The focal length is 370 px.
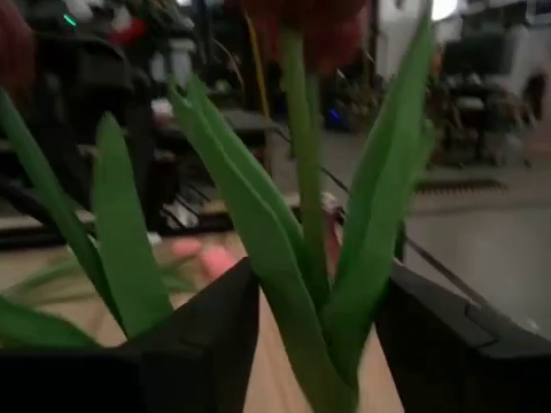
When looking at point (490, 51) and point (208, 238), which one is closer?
point (208, 238)

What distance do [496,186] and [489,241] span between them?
4.621 ft

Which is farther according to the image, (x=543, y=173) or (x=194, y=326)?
(x=543, y=173)

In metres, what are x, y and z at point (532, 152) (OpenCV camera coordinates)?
(2.919, -0.620, 4.159)

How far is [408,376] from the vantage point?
8.2cm

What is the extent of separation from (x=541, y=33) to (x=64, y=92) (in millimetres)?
5024

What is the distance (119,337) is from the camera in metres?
0.43

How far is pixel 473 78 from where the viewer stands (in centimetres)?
411.1

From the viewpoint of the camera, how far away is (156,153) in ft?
1.36

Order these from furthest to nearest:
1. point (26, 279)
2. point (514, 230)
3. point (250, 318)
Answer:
point (514, 230) → point (26, 279) → point (250, 318)

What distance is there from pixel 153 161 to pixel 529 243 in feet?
9.12

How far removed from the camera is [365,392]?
350mm

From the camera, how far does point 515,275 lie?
2.10 m

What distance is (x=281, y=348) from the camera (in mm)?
413

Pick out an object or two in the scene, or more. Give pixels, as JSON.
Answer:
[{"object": "red tulip", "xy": [308, 195]}]

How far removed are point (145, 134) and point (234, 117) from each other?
926 mm

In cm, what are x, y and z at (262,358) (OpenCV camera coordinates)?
(-1.4, 16.2, 39.7)

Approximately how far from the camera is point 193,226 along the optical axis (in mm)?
699
